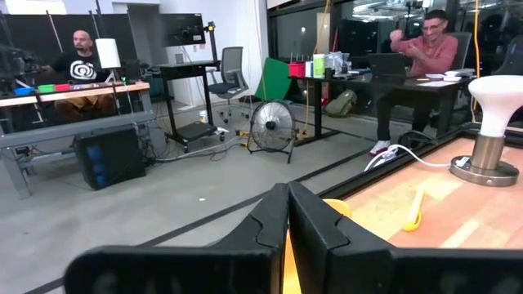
How would the gripper need to translate, in its own coordinates, for its tips to touch the yellow marker near column 413, row 220 (centimeters)? -> right: 19.8 cm, down: 16.5 cm, forward: 21.7 cm
